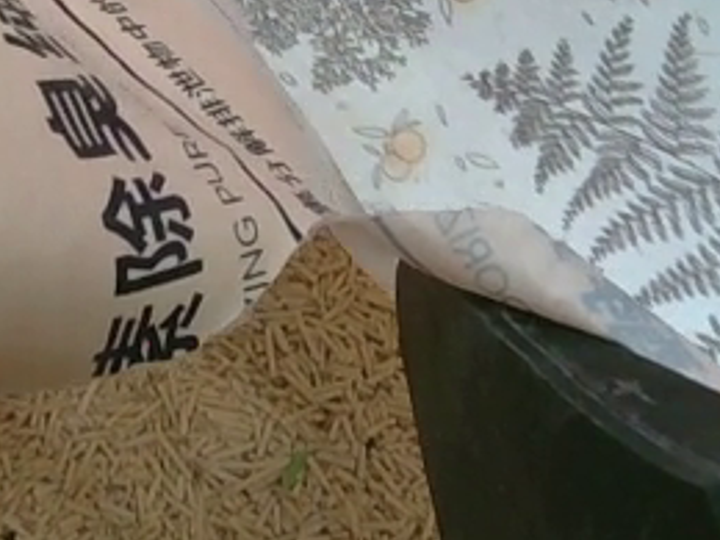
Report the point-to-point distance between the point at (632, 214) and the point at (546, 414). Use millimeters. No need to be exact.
246
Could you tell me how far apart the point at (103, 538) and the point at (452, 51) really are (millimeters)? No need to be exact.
175
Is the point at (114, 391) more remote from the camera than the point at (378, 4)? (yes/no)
no
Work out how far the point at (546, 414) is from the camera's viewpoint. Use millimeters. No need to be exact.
102
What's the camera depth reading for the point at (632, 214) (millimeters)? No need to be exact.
338
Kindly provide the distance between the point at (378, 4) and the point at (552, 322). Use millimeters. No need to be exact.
235
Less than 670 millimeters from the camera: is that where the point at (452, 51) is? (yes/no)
yes
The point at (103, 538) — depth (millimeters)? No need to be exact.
263
